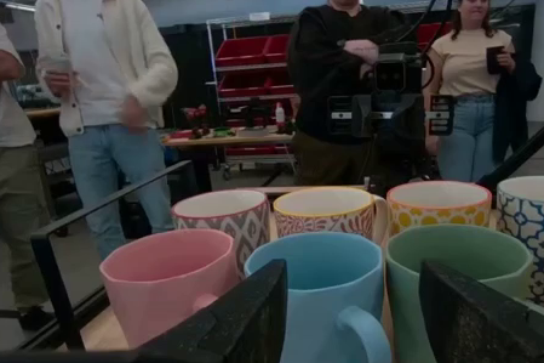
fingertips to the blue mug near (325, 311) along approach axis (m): 0.091
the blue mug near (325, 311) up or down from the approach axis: down
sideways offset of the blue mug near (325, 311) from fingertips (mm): left: 11
